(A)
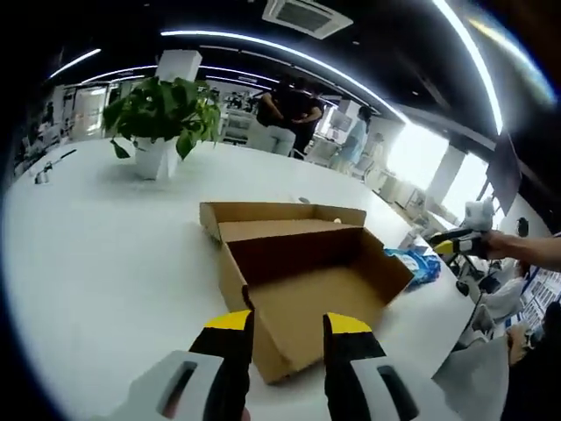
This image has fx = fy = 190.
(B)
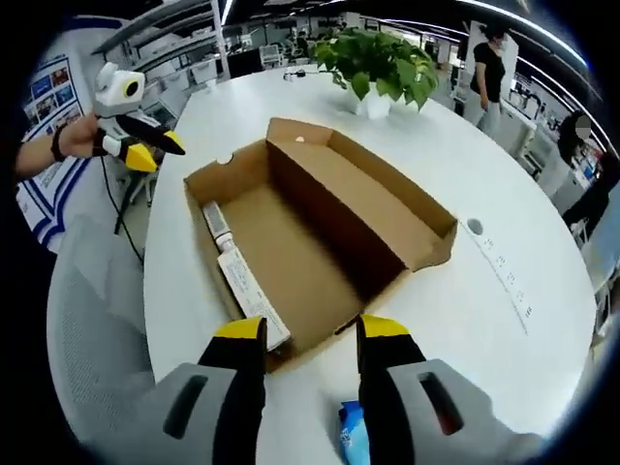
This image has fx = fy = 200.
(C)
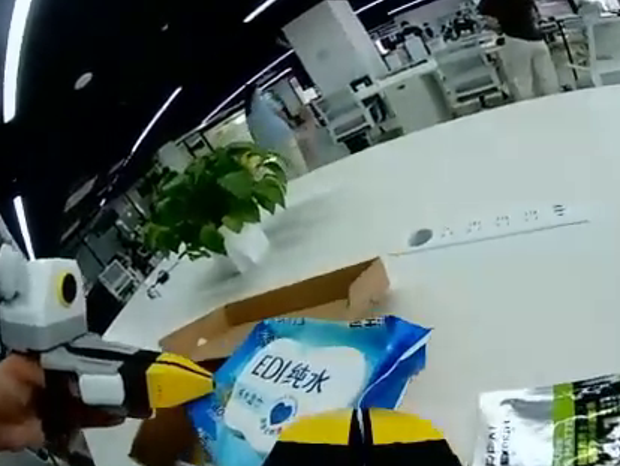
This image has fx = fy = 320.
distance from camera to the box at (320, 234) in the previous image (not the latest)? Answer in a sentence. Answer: From the lens, the box at (320, 234) in the previous image (not the latest) is about 0.295m away.
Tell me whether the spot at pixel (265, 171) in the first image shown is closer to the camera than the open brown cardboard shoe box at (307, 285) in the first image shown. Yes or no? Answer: No
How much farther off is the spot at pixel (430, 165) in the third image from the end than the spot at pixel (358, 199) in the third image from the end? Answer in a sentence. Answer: The distance from the camera to the spot at pixel (430, 165) in the third image from the end exceeds that to the spot at pixel (358, 199) in the third image from the end by 2.444m.
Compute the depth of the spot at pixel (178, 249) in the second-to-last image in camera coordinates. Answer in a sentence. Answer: The spot at pixel (178, 249) in the second-to-last image sits 0.293m from the camera.
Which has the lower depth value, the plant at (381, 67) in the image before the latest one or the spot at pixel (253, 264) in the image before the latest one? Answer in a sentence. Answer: Of the plant at (381, 67) in the image before the latest one and the spot at pixel (253, 264) in the image before the latest one, the lower depth value goes to the spot at pixel (253, 264) in the image before the latest one.
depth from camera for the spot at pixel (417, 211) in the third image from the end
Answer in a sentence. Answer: The spot at pixel (417, 211) in the third image from the end lies at roughly 3.458m from the camera.
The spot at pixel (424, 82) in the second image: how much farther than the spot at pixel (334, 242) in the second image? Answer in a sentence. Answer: The additional distance from the camera to the spot at pixel (424, 82) in the second image, beyond the spot at pixel (334, 242) in the second image, is 0.109m.
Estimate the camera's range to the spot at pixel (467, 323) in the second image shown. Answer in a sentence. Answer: As far as I can tell, the spot at pixel (467, 323) in the second image shown is 0.202m from the camera.
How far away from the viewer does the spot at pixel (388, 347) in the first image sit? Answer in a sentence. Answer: Relative to the camera, the spot at pixel (388, 347) in the first image sits at a depth of 0.234m.
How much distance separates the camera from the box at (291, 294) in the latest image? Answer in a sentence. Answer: The box at (291, 294) in the latest image appears at a camera distance of 0.449m.
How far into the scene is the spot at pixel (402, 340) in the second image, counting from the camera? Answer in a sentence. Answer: The range from the camera to the spot at pixel (402, 340) in the second image is 0.073m.
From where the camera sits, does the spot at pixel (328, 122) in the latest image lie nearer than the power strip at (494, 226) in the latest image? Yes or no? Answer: No
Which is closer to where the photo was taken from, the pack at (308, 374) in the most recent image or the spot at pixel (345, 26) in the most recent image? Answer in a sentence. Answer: Of the spot at pixel (345, 26) in the most recent image and the pack at (308, 374) in the most recent image, the one nearer the lens is the pack at (308, 374) in the most recent image.
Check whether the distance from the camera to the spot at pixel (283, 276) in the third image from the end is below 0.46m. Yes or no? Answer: Yes
